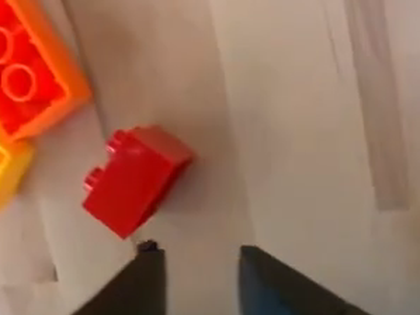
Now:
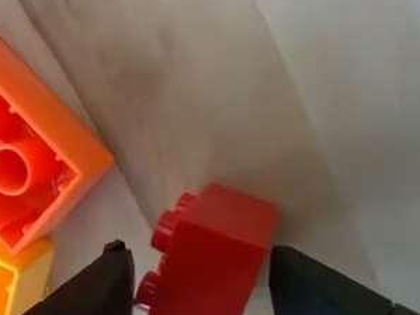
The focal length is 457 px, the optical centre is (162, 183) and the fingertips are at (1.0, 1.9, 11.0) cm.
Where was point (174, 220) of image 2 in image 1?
[126, 134]
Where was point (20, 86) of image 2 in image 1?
[41, 27]
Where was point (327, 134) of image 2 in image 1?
[237, 109]
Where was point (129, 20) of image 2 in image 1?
out of view
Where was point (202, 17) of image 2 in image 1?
[173, 9]
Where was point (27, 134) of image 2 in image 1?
[37, 60]
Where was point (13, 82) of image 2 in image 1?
[37, 23]
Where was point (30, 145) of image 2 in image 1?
[38, 68]
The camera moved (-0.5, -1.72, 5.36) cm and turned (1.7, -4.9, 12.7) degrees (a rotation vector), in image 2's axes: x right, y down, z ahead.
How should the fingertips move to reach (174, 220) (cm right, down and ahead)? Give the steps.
Match in image 1: (126, 134)
Lens distortion: small
Without the rotation = (126, 134) rotated by (-1.7, 4.9, -12.7) degrees = (157, 152)
Shift in y = 152 − 220 = -68 px
Pixels from centre = 152 − 183 = -31 px
Depth = (focal length × move down − pixels from centre × move ahead) ÷ shift = (457 × (-1.72) − (-31) × 5.36) ÷ (-68) = (-786.04 − (-166.16)) ÷ (-68) = -619.88 ÷ (-68) = 9.1 cm
Right of the camera = (x − centre x) × depth ÷ focal length = (174 − 162) × 9.1 ÷ 457 = 0.2 cm
Down from the camera = (y − centre y) × depth ÷ focal length = (220 − 183) × 9.1 ÷ 457 = 0.7 cm
From the fingertips = (right, down, depth) − fingertips = (0.2, 0.7, 9.1) − (1.0, 1.9, 11.0) = (-0.8, -1.2, -1.9) cm
Between the fingers? maybe
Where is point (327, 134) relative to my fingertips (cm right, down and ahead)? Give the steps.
Match in image 1: (237, 109)
Lens distortion: small
Without the rotation = (237, 109) rotated by (-1.7, 4.9, -12.7) degrees = (260, 103)
Shift in x = 260 − 327 = -67 px
Pixels from centre = 260 − 162 = 98 px
Depth = (focal length × move right − pixels from centre × move ahead) ÷ shift = (457 × (-0.5) − 98 × 5.36) ÷ (-67) = (-228.5 − 525.28) ÷ (-67) = -753.78 ÷ (-67) = 11.3 cm
Right of the camera = (x − centre x) × depth ÷ focal length = (327 − 162) × 11.3 ÷ 457 = 4.1 cm
Down from the camera = (y − centre y) × depth ÷ focal length = (134 − 183) × 11.3 ÷ 457 = -1.2 cm
From the fingertips = (right, down, depth) − fingertips = (4.1, -1.2, 11.3) − (1.0, 1.9, 11.0) = (3.1, -3.1, 0.3) cm
Between the fingers? no
